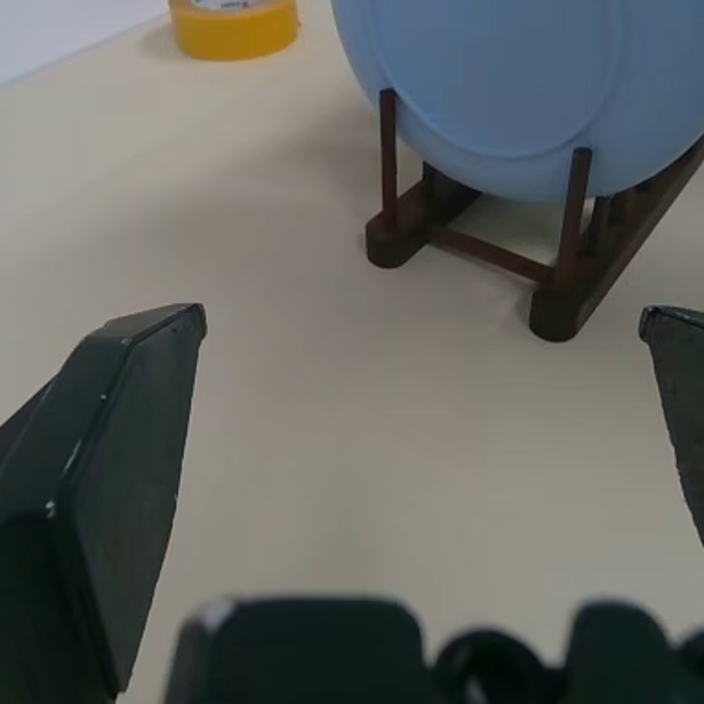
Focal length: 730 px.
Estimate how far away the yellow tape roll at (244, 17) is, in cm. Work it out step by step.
True size: about 9.6 cm
Endpoints: (172, 23), (297, 14)
Size in the image = sqrt((297 - 172)^2 + (23 - 14)^2) = 125 px
Distance = focal length * true size / size in the image = 730 * 9.6 / 125 = 56.1 cm
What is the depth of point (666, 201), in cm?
37.1
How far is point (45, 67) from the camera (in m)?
0.564
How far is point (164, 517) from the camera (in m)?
0.081
